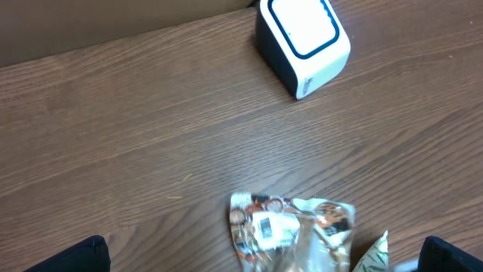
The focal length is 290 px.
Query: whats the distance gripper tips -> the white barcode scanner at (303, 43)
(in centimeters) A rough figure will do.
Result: 31
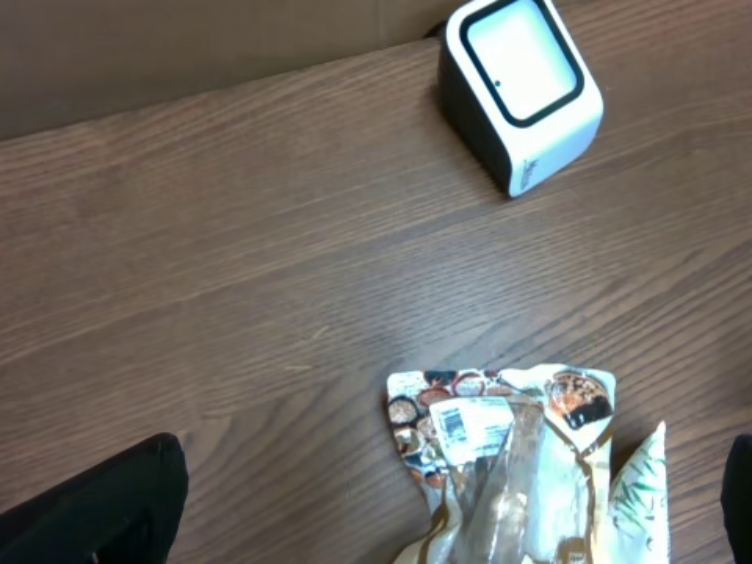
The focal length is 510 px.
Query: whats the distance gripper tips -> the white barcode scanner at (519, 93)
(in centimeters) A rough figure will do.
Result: 31
